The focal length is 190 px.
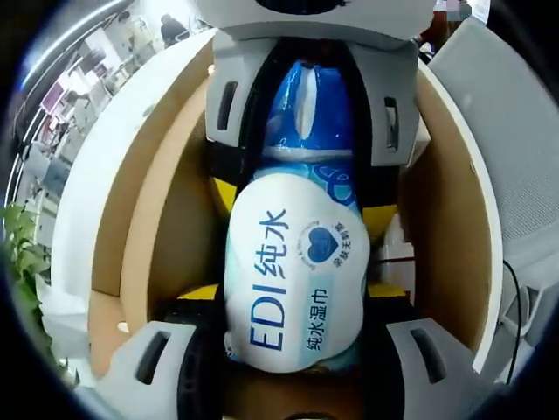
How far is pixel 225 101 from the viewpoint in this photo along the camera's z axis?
8.1 centimetres

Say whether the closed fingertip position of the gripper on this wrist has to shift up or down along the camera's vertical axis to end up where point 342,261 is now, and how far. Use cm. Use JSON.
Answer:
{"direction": "up", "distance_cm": 2.3}

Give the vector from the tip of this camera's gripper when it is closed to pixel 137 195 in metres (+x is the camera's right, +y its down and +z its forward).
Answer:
(-0.174, -0.059, 0.041)

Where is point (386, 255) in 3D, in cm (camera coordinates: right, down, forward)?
(6.6, 3.6, 10.8)

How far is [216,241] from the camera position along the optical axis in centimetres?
11.2

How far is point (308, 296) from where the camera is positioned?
0.260 feet

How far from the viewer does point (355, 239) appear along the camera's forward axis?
0.283ft

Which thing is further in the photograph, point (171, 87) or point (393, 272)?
point (171, 87)

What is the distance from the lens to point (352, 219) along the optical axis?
91 mm

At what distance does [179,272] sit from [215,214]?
0.147 feet

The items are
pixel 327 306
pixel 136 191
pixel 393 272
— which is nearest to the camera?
pixel 327 306

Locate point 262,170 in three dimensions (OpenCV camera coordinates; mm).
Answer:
(-15, -20, 111)

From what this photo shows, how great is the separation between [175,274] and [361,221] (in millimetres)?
98

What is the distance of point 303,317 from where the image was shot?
3.00 inches

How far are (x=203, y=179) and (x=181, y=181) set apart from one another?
0.060ft

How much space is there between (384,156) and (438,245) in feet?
0.240

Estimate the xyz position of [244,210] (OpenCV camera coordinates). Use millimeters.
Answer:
(-24, 4, 102)

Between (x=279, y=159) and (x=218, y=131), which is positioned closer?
(x=218, y=131)

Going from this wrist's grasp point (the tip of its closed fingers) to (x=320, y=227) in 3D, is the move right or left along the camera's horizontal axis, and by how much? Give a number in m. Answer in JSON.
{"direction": "right", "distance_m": 0.019}

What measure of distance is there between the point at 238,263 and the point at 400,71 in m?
0.122

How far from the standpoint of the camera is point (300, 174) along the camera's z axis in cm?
10.5

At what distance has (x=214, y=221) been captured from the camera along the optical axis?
0.110 metres

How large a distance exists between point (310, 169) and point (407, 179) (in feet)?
0.324

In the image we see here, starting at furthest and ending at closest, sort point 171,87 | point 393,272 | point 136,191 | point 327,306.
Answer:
1. point 171,87
2. point 136,191
3. point 393,272
4. point 327,306

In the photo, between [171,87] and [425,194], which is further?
[171,87]

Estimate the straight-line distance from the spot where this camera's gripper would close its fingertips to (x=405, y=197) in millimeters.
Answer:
122

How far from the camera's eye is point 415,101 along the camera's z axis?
2.31 inches
